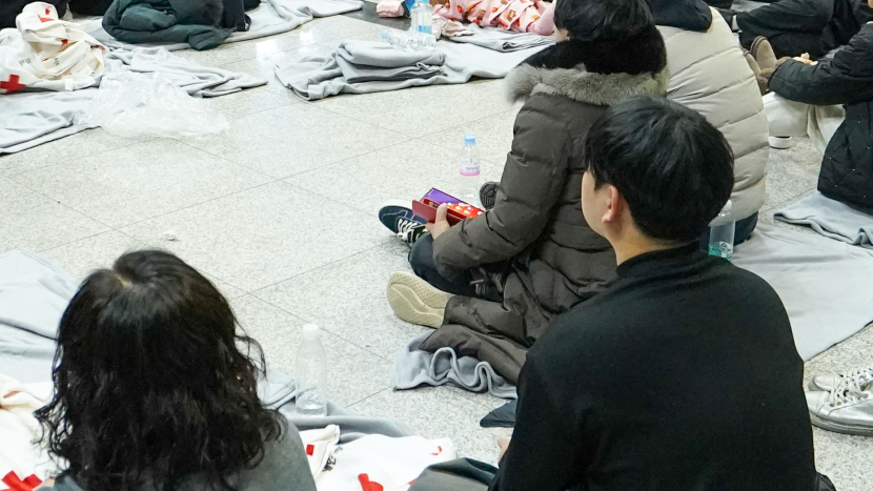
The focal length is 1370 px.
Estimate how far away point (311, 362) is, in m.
3.445
